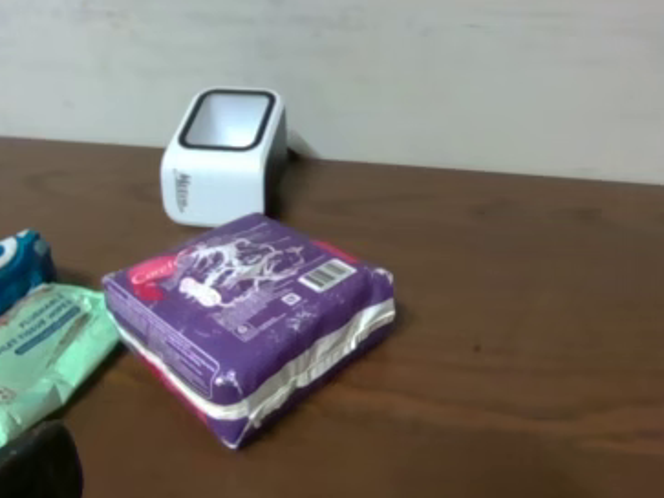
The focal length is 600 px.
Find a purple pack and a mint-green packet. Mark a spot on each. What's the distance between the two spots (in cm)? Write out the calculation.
Purple pack: pixel (247, 312), depth ≈ 30.8 cm
Mint-green packet: pixel (4, 376), depth ≈ 30.7 cm
Offset across the image ≈ 13.2 cm
Depth offset = 30.8 − 30.7 = 0.1 cm
Straight-line distance = √(offset across the image² + depth offset²) = √(13.2² + 0.1²) = 13.2 cm
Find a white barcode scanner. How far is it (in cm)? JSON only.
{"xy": [224, 163], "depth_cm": 46.8}
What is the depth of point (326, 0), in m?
0.544
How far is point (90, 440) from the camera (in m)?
0.308
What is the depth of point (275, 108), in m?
0.510
